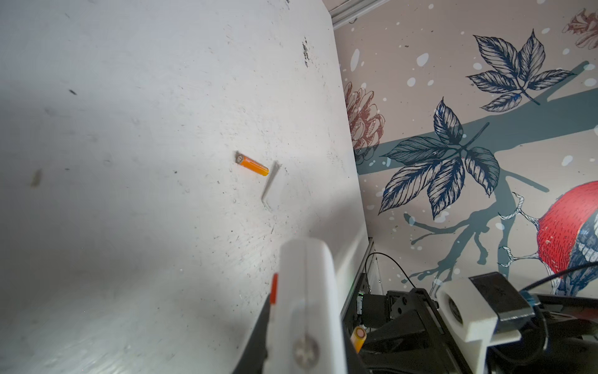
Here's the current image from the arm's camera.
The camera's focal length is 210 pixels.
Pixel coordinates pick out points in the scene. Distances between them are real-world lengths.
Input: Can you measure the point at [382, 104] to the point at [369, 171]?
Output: approx. 0.207 meters
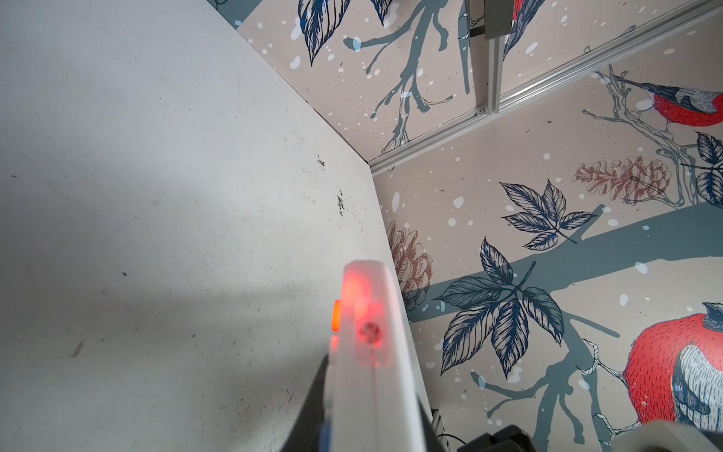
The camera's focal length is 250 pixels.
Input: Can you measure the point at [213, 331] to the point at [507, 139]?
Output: approx. 0.832 meters
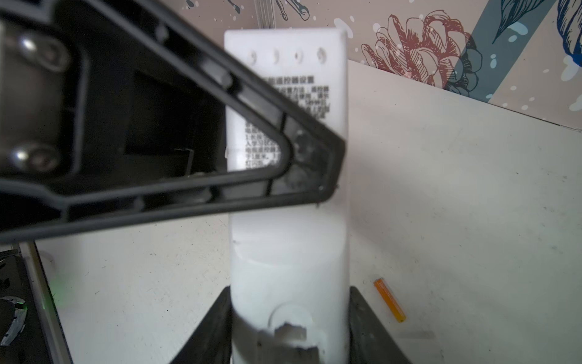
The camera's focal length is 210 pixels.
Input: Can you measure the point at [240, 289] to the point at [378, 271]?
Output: approx. 0.233 meters
